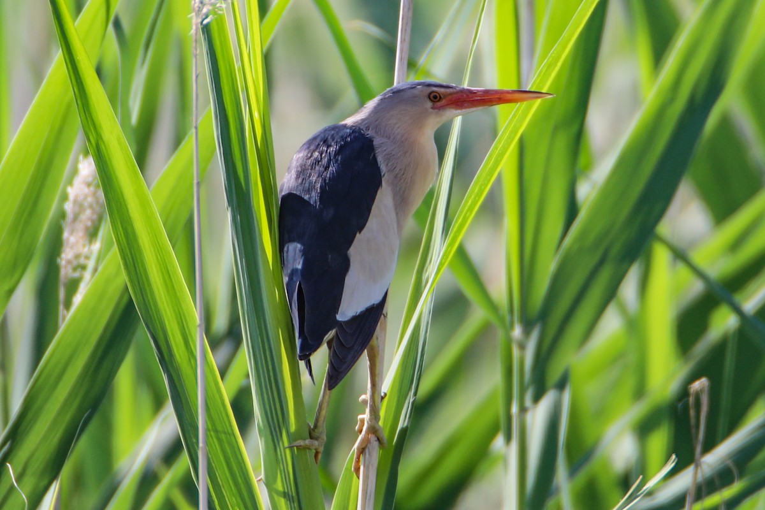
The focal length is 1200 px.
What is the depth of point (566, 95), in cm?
60.8
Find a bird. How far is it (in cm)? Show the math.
Pixel: (361, 228)
Opposite edges: (291, 445), (407, 84)
Size in the image = √((407 − 291)² + (445 − 84)²) = 379 px
True size ≈ 19.5 cm
Depth = focal length × true size / size in the image = 1200 × 19.5 / 379 = 61.7 cm
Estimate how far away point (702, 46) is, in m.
0.610
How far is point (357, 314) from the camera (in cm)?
59.9
